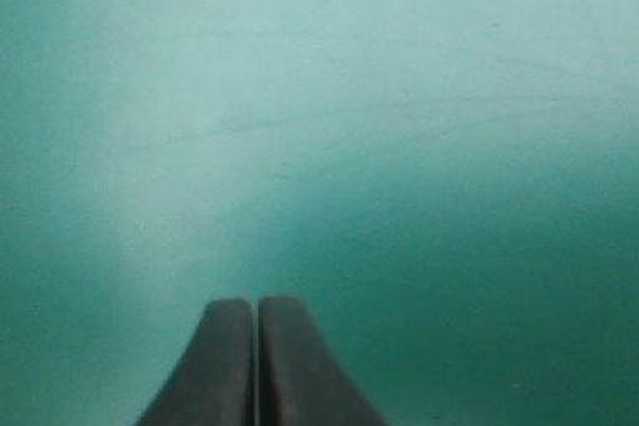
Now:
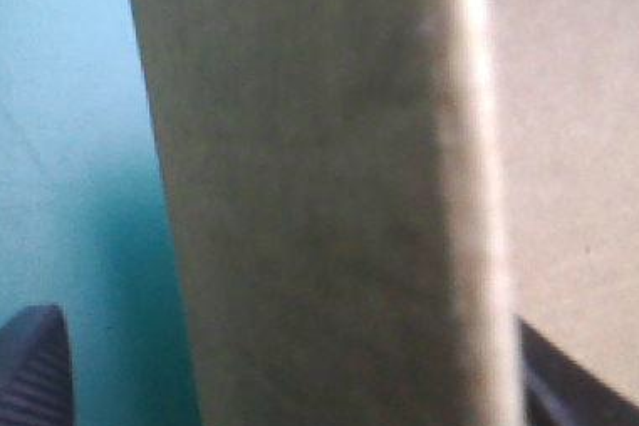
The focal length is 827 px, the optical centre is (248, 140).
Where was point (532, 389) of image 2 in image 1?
on the gripper
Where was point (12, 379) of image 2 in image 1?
on the gripper
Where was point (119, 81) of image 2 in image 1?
out of view
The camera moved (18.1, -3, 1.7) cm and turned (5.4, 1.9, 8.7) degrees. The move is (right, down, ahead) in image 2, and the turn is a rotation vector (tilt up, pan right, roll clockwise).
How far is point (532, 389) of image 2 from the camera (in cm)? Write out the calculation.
In image 1: it moves with the camera, so can't triangulate
Estimated depth: about 8.9 cm
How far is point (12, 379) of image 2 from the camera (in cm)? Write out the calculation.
In image 1: it moves with the camera, so can't triangulate
Estimated depth: about 9.5 cm
